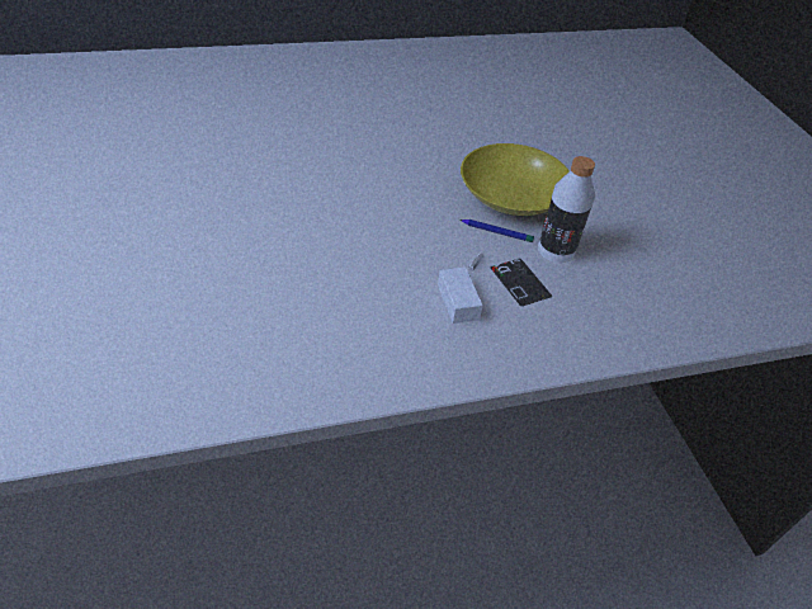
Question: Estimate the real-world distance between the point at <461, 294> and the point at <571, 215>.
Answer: 0.196 meters

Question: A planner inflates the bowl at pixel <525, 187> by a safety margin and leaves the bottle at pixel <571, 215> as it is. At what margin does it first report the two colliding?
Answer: 0.020 meters

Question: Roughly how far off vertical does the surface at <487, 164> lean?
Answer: 49 degrees

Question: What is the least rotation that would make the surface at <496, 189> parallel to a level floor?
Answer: 0 degrees

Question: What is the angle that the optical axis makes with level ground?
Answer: 46 degrees

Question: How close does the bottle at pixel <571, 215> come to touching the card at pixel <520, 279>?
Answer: 0.034 meters

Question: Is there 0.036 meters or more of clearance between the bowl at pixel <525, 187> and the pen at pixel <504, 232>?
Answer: No

